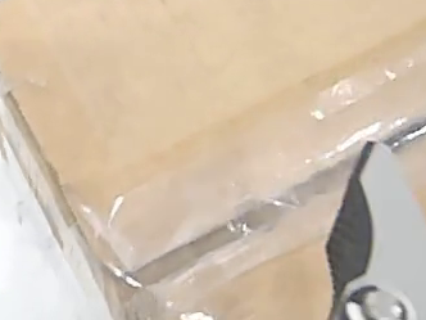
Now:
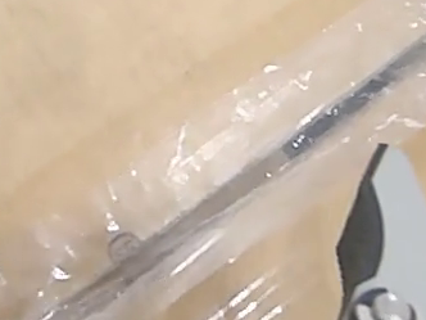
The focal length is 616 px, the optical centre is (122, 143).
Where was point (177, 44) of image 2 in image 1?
[299, 59]
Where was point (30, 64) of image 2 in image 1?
[187, 60]
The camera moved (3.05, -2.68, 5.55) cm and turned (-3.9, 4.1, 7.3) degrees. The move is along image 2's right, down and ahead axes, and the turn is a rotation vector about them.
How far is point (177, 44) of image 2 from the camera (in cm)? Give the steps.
Match in image 1: (299, 59)
Lens distortion: small
With the camera's turn undone = (299, 59) rotated by (3.9, -4.1, -7.3) degrees = (240, -1)
Disparity in x = 240 - 177 = 63 px
Pixels from centre = 240 - 122 = 118 px
Depth = (focal length * move right - pixels from centre * move ahead) / disparity = (616 * 3.05 - 118 * 5.55) / 63 = (1878.8 - 654.9) / 63 = 1223.9 / 63 = 19.4 cm
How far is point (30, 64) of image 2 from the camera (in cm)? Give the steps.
Match in image 1: (187, 60)
Lens distortion: small
With the camera's turn undone = (187, 60) rotated by (3.9, -4.1, -7.3) degrees = (129, 13)
Disparity in x = 129 - 30 = 99 px
Pixels from centre = 129 - 122 = 7 px
Depth = (focal length * move right - pixels from centre * move ahead) / disparity = (616 * 3.05 - 7 * 5.55) / 99 = (1878.8 - 38.85) / 99 = 1839.95 / 99 = 18.6 cm
